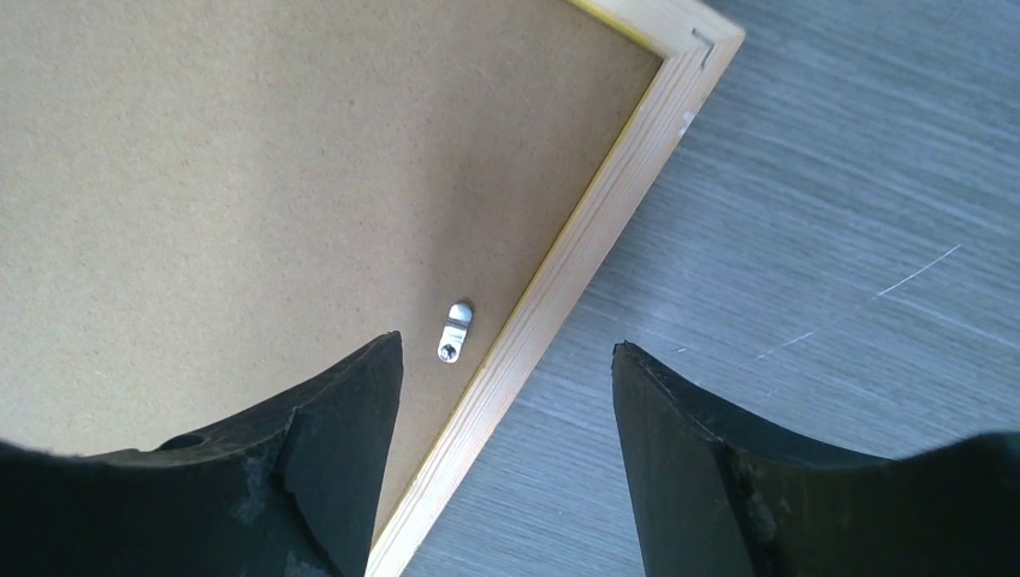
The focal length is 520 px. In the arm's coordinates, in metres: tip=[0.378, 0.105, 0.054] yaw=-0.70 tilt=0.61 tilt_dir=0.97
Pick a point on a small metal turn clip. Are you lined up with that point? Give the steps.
Small metal turn clip: pixel (455, 331)
Going straight down, the gripper lands at: (511, 307)
Offset right in the picture ≈ -0.021 m
Offset up in the picture ≈ -0.010 m
Picture right, in the arm's axes = (cos(yaw), sin(yaw)) = (cos(-0.70), sin(-0.70)) = (0.765, -0.644)
Picture up, in the arm's axes = (-sin(yaw), cos(yaw)) = (0.644, 0.765)
Move = offset right × picture right + offset up × picture up = -0.021 × (0.765, -0.644) + (-0.010) × (0.644, 0.765) = (-0.023, 0.006) m
New position = tip + move = (0.378, 0.105) + (-0.023, 0.006) = (0.355, 0.111) m
Length of the move = √((-0.023)² + 0.006²) = 0.024 m
Lined up (within 0.02 m)? 0.024 ≥ 0.02, so no
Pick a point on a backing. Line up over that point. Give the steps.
Backing: pixel (241, 180)
Going straight down, the gripper lands at: (511, 307)
Offset right in the picture ≈ -0.096 m
Offset up in the picture ≈ 0.044 m
Picture right, in the arm's axes = (cos(yaw), sin(yaw)) = (cos(-0.70), sin(-0.70)) = (0.765, -0.644)
Picture up, in the arm's axes = (-sin(yaw), cos(yaw)) = (0.644, 0.765)
Move = offset right × picture right + offset up × picture up = -0.096 × (0.765, -0.644) + 0.044 × (0.644, 0.765) = (-0.045, 0.095) m
New position = tip + move = (0.378, 0.105) + (-0.045, 0.095) = (0.333, 0.200) m
Length of the move = √((-0.045)² + 0.095²) = 0.105 m
Already lined up (within 0.02 m)? 0.105 ≥ 0.02, so no
